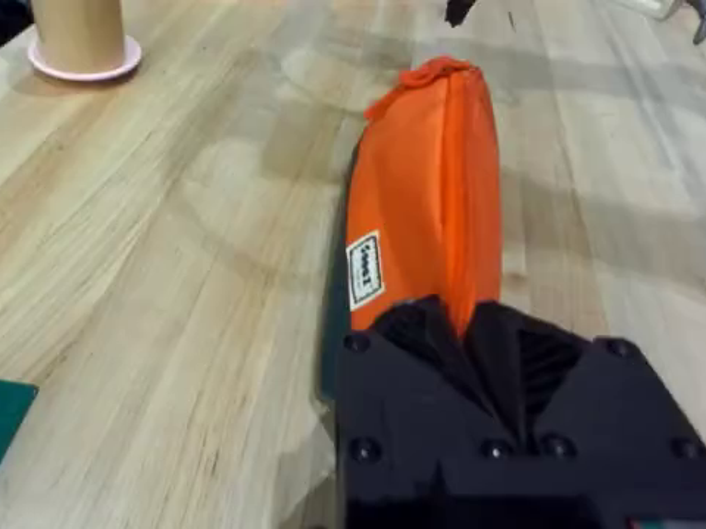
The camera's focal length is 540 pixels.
Give the 3D distance separating pixel [578, 381] and pixel [86, 263].
Options: 7.0cm | 24.6cm | 13.1cm
24.6cm
I'd like to know which is nearer the camera: pixel [439, 216] or pixel [578, 381].
Options: pixel [439, 216] | pixel [578, 381]
pixel [578, 381]
How far apart, point to point, are pixel [462, 43] and pixel [19, 218]?
Options: 43.7cm | 29.5cm
43.7cm
What's the distance to pixel [86, 263] from the camera position?
Options: 190.9cm | 27.7cm | 100.3cm | 52.7cm
27.7cm
